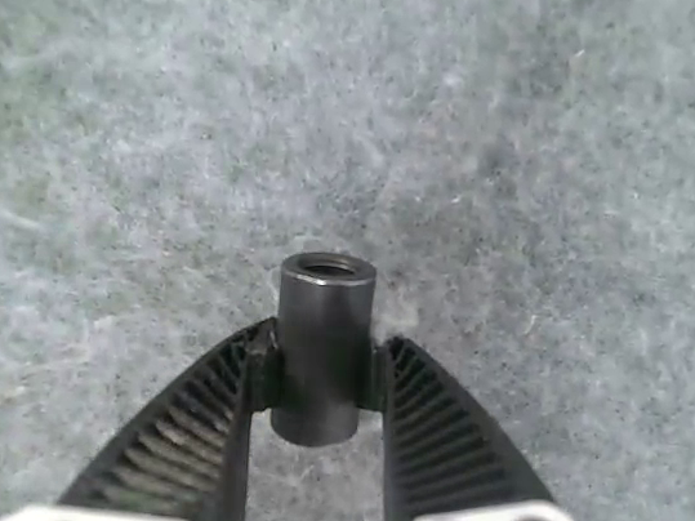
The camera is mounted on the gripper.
the point at (123, 35) depth estimate (inches): 5.4
the point at (196, 146) z-depth (inches): 5.5
distance the point at (40, 374) to the point at (619, 74) (inches): 6.4
the point at (347, 473) depth (from camera) (inches): 5.8
depth of the point at (209, 232) (inches): 5.6
